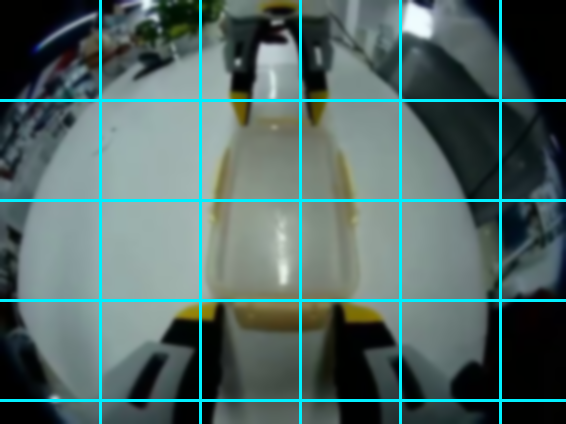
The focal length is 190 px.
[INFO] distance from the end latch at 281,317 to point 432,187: 21.9 centimeters
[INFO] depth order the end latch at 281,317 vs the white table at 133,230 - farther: the white table
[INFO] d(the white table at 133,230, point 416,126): 41.3 centimeters
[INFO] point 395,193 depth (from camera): 16.3 centimeters
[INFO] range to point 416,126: 22.1 centimeters
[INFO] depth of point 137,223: 14.6 centimeters
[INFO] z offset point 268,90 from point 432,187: 6.8 centimeters
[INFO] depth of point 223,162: 16.3 centimeters
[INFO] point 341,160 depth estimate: 17.0 centimeters
